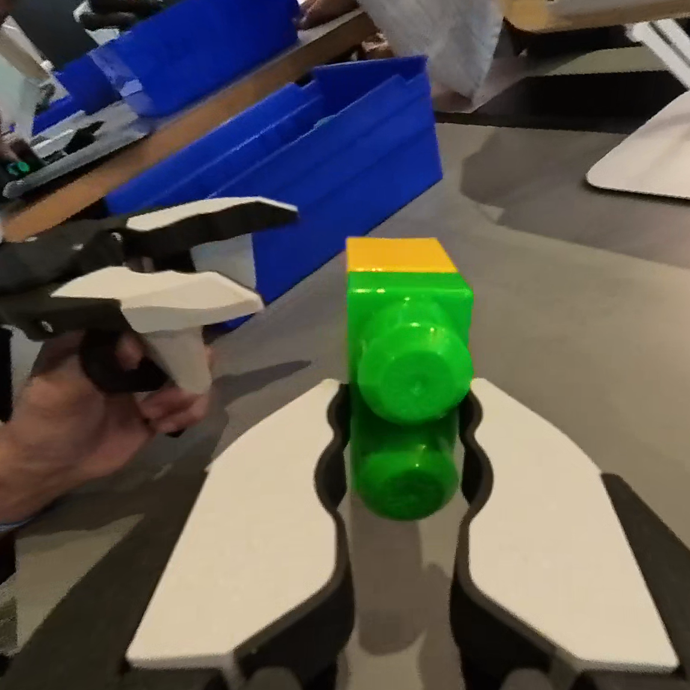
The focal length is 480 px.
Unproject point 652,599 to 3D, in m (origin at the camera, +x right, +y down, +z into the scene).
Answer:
(0.044, 0.036, 0.059)

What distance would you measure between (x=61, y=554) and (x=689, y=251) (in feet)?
1.453

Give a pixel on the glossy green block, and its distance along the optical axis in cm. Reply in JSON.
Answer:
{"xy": [406, 394], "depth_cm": 10.9}

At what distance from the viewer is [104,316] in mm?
221

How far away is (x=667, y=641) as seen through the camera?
5.3 centimetres

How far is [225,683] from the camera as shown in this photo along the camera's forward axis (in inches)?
2.29

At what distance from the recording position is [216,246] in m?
0.303

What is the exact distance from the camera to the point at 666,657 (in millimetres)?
51

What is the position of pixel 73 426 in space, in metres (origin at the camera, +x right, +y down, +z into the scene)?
(-0.144, 0.049, 0.282)

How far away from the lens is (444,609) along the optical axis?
18.6cm

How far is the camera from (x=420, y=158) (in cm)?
49.2

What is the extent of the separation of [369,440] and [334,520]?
1.74 inches

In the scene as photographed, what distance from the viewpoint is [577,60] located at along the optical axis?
2.003ft

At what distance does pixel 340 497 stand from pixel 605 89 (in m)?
0.571
